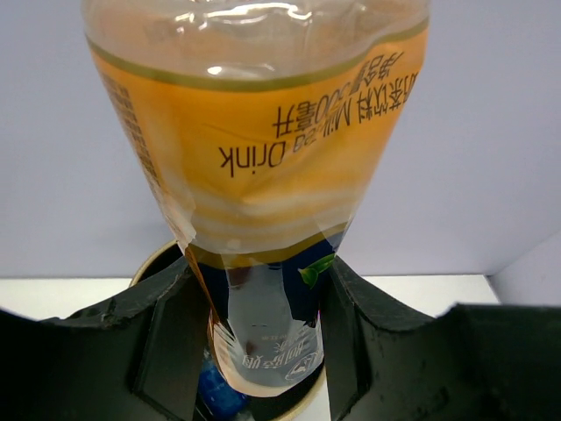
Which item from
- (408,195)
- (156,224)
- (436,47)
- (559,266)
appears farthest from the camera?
(559,266)

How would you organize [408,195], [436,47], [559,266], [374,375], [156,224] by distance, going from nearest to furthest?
1. [374,375]
2. [436,47]
3. [156,224]
4. [408,195]
5. [559,266]

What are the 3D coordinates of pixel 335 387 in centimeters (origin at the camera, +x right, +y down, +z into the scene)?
(1.6, 5.1, 10.1)

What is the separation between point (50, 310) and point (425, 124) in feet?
2.07

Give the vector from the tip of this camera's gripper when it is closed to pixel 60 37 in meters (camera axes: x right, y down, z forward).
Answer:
(-0.188, -0.172, 0.150)

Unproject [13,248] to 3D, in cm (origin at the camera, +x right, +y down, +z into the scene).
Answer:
(-39.7, 5.2, 50.6)

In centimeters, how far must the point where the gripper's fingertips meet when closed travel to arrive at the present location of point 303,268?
4.9

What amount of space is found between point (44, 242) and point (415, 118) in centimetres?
55.2

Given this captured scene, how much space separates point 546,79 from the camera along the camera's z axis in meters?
0.42

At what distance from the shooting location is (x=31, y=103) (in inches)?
13.46

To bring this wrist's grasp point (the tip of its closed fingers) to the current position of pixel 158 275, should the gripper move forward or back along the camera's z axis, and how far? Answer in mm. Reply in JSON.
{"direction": "back", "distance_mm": 44}

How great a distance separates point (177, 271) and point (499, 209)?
2.233 feet

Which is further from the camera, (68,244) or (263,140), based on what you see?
(68,244)

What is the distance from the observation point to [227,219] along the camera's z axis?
0.266 ft

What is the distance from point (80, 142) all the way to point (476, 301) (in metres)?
0.84

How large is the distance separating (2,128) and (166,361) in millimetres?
399

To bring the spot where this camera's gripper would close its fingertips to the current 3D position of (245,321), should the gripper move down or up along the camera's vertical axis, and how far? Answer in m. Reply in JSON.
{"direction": "down", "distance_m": 0.019}

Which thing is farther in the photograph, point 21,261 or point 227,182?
point 21,261

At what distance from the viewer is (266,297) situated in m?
0.10

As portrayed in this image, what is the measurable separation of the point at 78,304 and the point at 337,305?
598 millimetres

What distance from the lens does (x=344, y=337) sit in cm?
8.8

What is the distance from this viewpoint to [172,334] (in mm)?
90

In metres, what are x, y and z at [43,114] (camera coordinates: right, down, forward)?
(-0.246, -0.103, 0.353)

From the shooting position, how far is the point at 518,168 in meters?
0.55

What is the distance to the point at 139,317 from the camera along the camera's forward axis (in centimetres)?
7.1

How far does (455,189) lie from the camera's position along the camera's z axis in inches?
22.13

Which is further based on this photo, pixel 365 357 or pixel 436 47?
pixel 436 47
